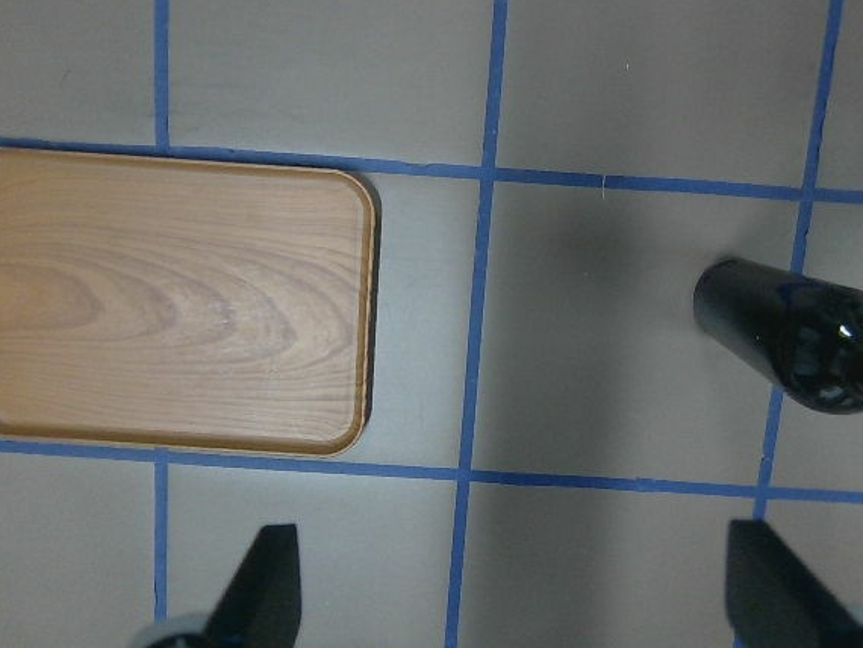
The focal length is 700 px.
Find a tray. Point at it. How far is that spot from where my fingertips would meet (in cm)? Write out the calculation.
Where the fingertips would meet: at (508, 538), depth ≈ 16.0 cm
Tray: at (158, 300), depth ≈ 53.5 cm
Ahead = object depth - fingertip depth = 53.5 - 16.0 = 37.5 cm
Right of the fingertips ≈ -24.0 cm
Down from the fingertips ≈ -4.5 cm
Distance = √(ahead² + right² + down²) = √(37.5² + (-24.0)² + (-4.5)²) = 44.7 cm
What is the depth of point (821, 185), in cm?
52.7
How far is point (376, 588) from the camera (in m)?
0.576
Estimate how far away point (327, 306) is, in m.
0.536
